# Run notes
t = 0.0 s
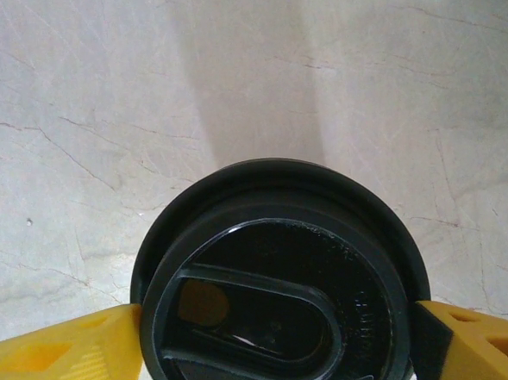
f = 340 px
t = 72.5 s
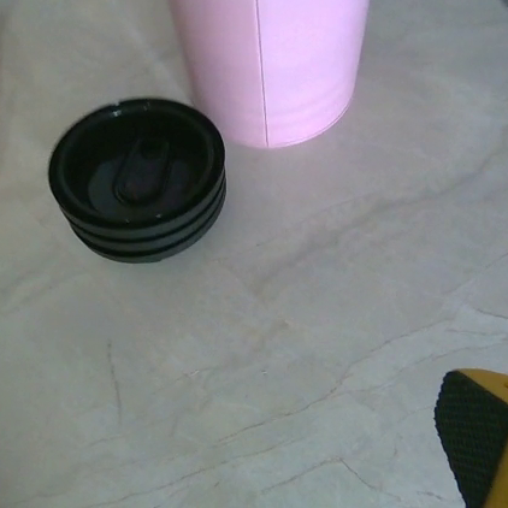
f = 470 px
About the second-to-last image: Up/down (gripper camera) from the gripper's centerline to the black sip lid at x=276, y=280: up
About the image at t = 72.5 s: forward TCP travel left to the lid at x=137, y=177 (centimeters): 17.0
